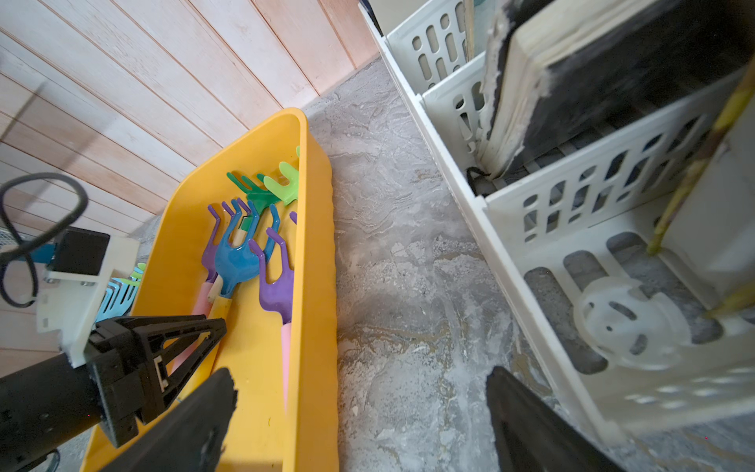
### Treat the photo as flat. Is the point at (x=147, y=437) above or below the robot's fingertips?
In the photo, the point at (x=147, y=437) is below the robot's fingertips.

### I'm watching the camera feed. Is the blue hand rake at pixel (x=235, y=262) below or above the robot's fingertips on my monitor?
The blue hand rake at pixel (x=235, y=262) appears above the robot's fingertips in the frame.

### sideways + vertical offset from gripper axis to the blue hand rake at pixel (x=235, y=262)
You'd move 15.7 cm to the left and 8.3 cm down.

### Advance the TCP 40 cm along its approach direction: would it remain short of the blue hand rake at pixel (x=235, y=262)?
nope

